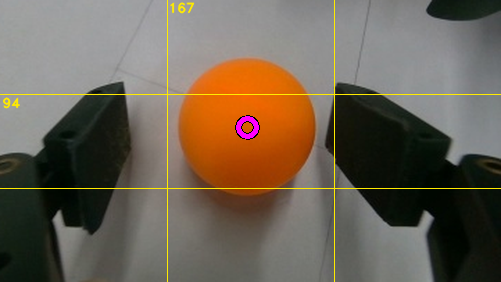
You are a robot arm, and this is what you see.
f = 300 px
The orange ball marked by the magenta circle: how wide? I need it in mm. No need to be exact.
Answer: 37 mm
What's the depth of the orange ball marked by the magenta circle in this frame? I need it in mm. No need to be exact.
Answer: 74 mm
